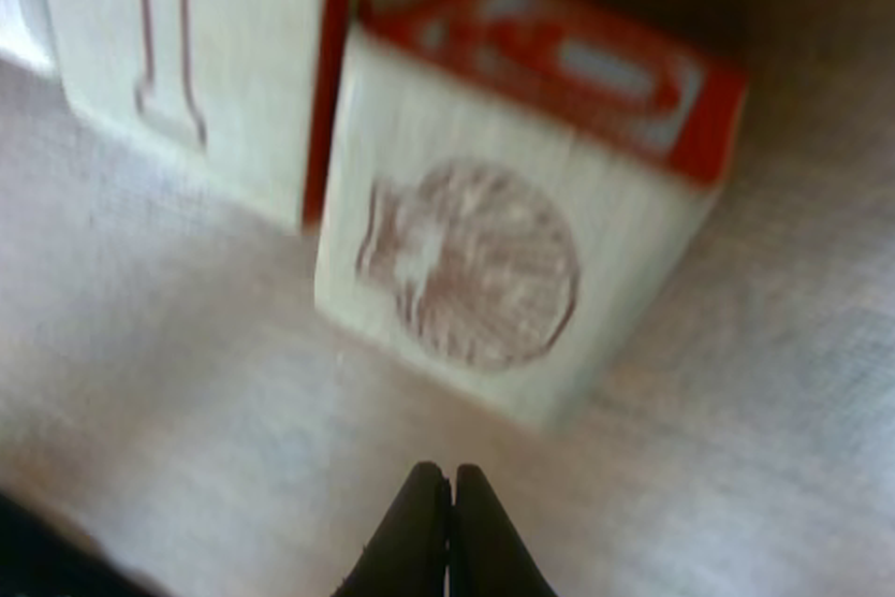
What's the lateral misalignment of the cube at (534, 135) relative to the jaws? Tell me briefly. That's 0.7 centimeters to the right.
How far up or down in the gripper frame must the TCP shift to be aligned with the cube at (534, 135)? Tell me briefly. 6.2 centimeters up.
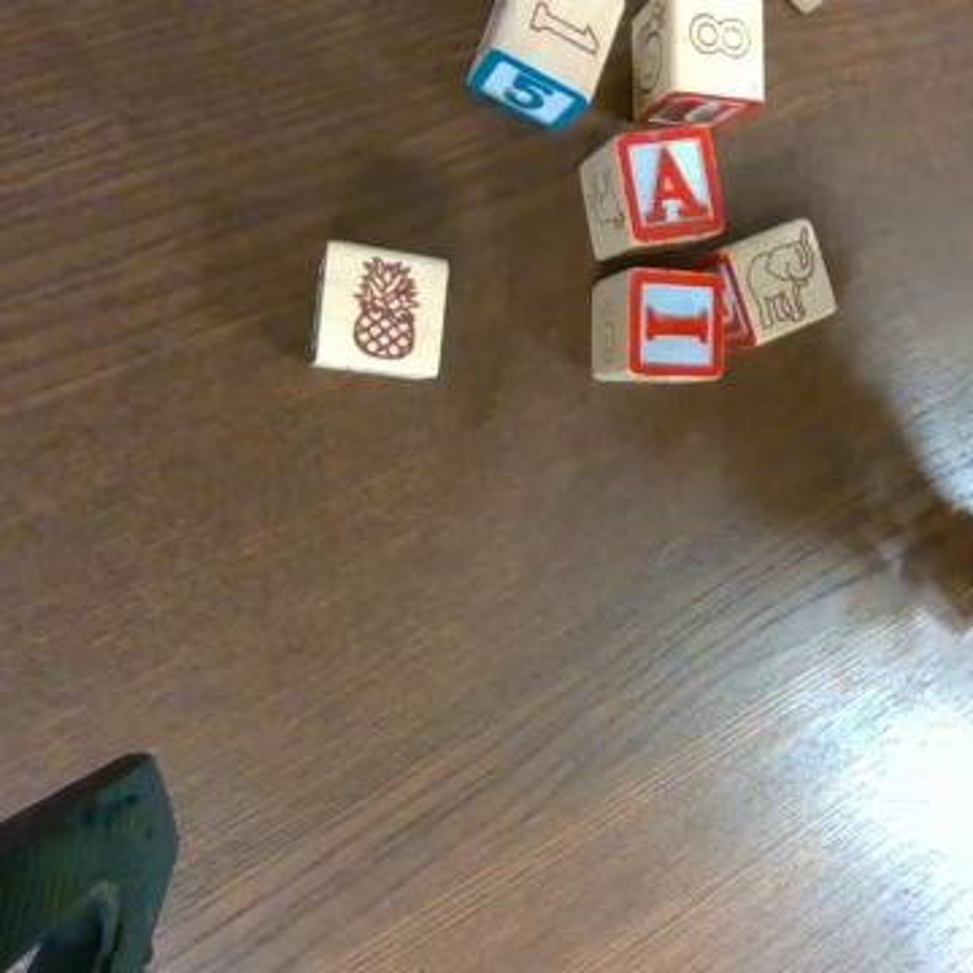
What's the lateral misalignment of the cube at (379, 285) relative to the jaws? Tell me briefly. That's 5.7 centimeters to the left.
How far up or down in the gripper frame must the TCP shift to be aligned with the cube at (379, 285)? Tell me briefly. 2.1 centimeters up.
